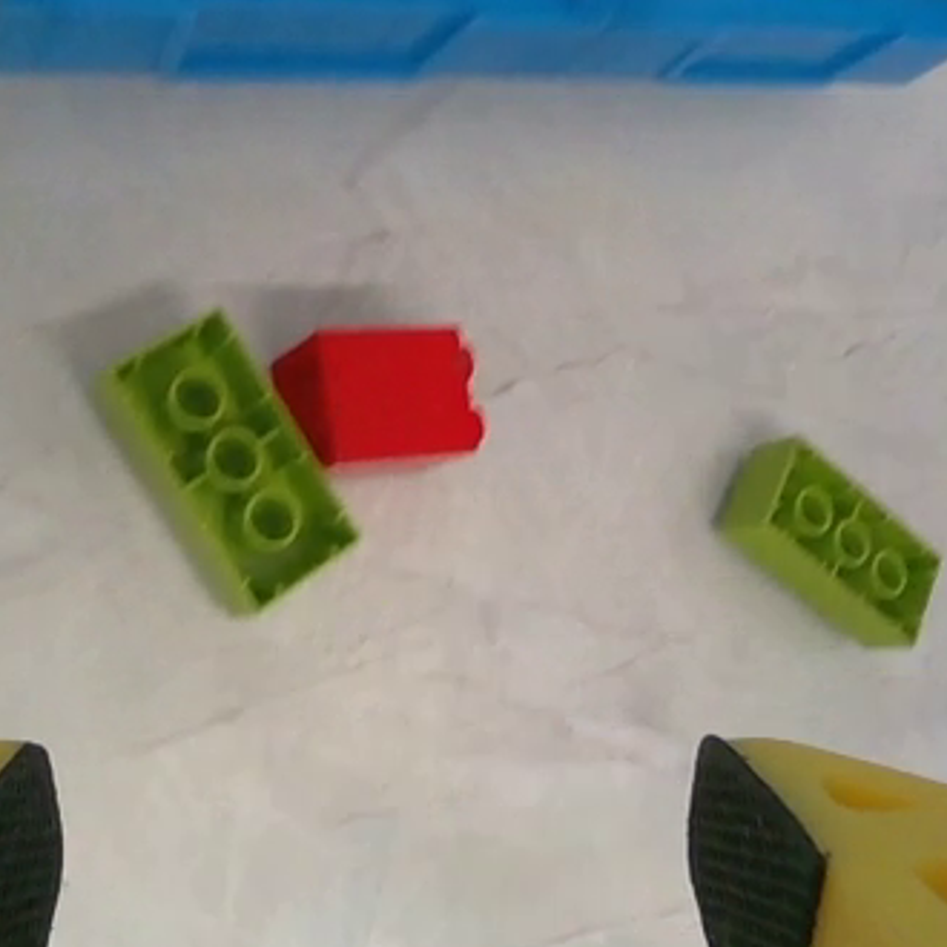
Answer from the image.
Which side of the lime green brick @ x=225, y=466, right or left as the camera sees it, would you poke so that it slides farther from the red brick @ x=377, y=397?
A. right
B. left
A
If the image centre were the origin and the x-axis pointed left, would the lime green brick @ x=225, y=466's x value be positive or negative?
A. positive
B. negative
A
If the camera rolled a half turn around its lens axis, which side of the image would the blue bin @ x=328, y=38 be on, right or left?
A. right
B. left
A
